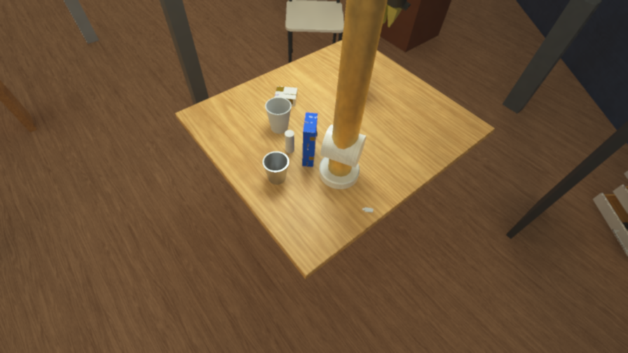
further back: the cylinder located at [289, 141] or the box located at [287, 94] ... The box
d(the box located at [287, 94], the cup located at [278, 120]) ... 0.2 metres
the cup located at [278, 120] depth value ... 1.2 metres
